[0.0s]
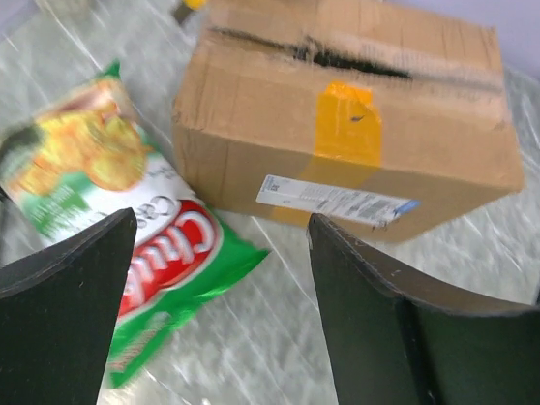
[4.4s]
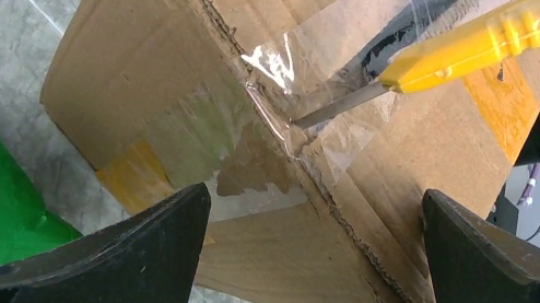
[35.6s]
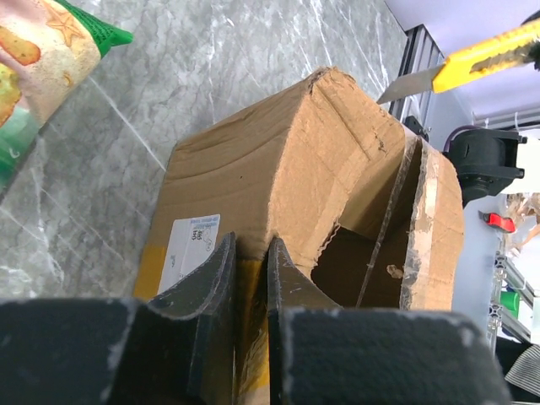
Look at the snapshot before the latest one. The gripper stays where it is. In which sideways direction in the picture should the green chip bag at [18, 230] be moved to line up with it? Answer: right
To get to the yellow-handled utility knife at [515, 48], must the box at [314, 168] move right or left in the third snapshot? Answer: right
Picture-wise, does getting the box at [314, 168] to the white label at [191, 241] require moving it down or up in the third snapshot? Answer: down
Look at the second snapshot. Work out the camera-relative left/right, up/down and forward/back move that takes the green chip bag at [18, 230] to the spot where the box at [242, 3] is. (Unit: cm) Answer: right 10.2, up 7.2 and back 5.7
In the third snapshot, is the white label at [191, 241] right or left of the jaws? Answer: left
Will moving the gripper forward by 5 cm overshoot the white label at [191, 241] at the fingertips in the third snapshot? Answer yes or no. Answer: yes
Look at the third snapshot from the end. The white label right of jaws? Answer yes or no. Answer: yes
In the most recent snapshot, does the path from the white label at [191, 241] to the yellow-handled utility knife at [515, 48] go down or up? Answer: up
